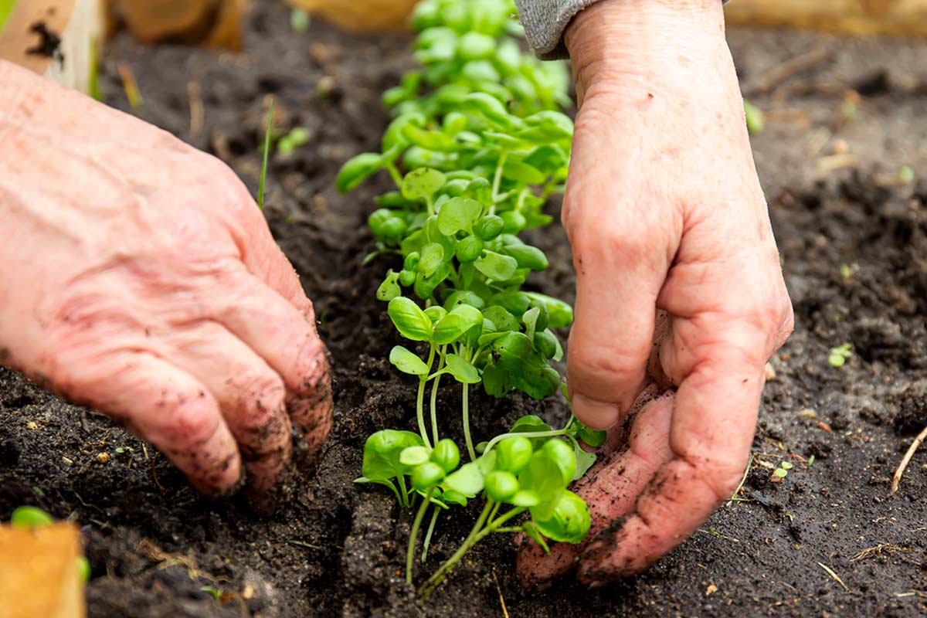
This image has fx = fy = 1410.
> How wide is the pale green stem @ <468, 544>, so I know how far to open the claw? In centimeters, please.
approx. 0.3 cm
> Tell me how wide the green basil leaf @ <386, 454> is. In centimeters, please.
approx. 1.4 cm
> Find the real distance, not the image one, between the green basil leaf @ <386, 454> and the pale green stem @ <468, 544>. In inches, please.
approx. 1.3 in
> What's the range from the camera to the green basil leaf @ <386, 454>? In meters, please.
approx. 0.381 m
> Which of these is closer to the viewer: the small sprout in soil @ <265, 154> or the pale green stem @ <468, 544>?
the pale green stem
